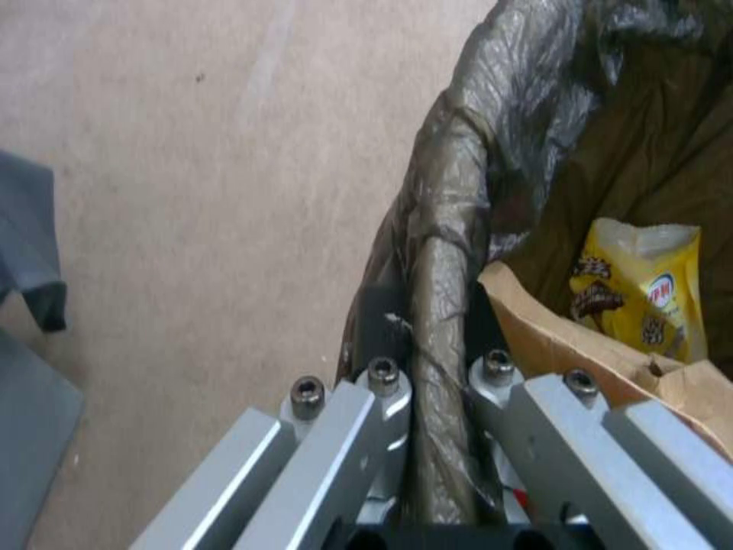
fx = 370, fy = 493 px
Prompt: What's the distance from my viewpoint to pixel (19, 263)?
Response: 27.4cm.

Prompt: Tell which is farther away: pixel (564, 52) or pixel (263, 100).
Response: Pixel (263, 100).

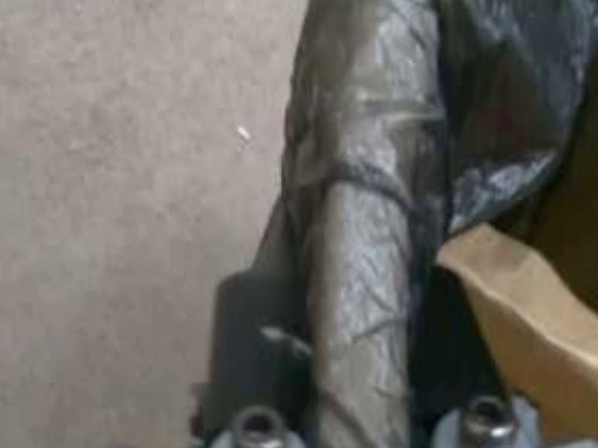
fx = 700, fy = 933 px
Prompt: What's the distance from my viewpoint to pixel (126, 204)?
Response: 35.4cm.

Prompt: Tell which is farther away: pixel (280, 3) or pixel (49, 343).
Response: Pixel (280, 3).

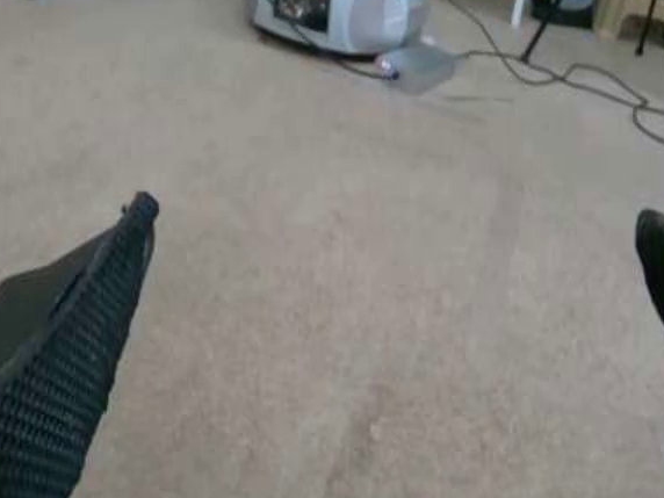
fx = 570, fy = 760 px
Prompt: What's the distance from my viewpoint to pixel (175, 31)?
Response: 153.0cm.

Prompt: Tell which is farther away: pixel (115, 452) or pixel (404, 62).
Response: Pixel (404, 62).

